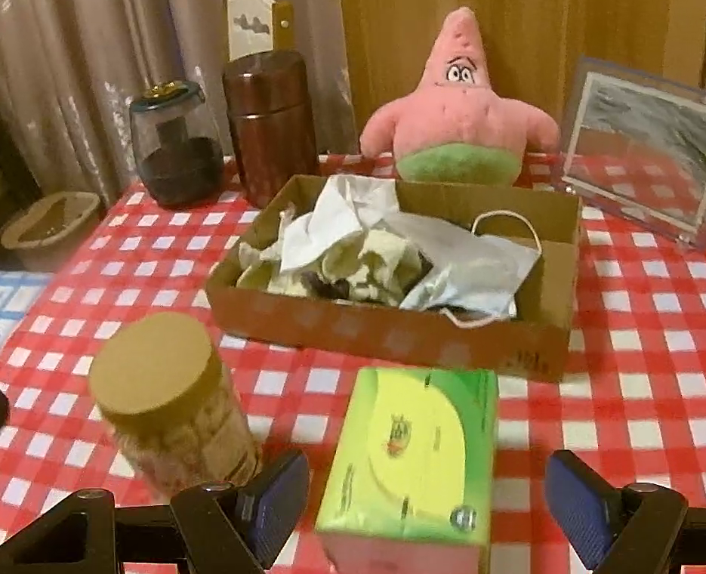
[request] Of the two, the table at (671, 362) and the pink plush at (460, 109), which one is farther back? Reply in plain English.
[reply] the pink plush
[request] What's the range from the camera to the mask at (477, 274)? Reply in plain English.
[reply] Approximately 18.5 inches.
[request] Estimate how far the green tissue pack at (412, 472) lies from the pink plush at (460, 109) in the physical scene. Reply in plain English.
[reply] 17.8 inches
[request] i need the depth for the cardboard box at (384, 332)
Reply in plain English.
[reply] It's 19.0 inches away.
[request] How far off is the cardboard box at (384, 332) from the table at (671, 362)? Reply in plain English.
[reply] I'd say 10.3 inches.
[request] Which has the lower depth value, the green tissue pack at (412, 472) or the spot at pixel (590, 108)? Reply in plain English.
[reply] The green tissue pack at (412, 472) is nearer the lens.
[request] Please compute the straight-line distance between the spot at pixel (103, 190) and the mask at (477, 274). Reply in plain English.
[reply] Straight line: 77.9 inches.
